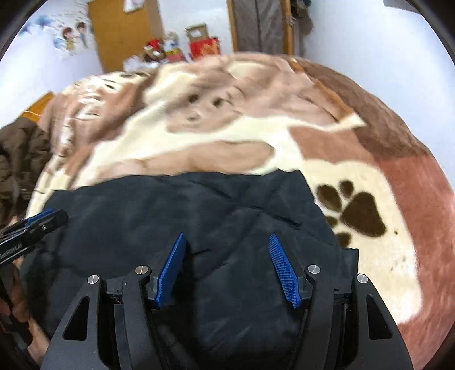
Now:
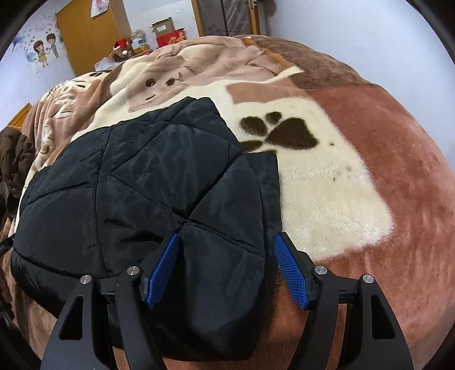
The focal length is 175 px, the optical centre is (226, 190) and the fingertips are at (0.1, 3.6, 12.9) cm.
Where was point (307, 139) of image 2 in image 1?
[377, 224]
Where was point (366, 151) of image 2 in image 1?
[419, 241]
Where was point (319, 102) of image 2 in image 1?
[386, 174]
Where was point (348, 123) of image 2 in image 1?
[409, 206]
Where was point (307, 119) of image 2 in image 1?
[376, 196]
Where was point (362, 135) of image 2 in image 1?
[418, 221]
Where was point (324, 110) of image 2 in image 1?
[390, 187]
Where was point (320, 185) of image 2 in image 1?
[382, 276]
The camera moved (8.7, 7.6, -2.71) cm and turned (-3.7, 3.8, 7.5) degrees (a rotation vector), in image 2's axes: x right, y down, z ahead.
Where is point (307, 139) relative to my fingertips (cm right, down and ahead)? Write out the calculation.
Match in image 1: (377, 224)
Lens distortion: too large to triangulate
Estimated depth ≈ 20.9 cm
Right of the camera ≈ 10.8 cm
Down from the camera ≈ -6.8 cm
Offset = (right, down, depth) − fingertips = (10.8, -6.8, 20.9) − (0.1, 3.6, 12.9) = (10.7, -10.4, 8.0) cm
Between the fingers? no
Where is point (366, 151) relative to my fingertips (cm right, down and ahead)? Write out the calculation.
Match in image 1: (419, 241)
Lens distortion: too large to triangulate
Estimated depth ≈ 16.5 cm
Right of the camera ≈ 17.9 cm
Down from the camera ≈ -5.0 cm
Offset = (right, down, depth) − fingertips = (17.9, -5.0, 16.5) − (0.1, 3.6, 12.9) = (17.8, -8.6, 3.6) cm
Between the fingers? no
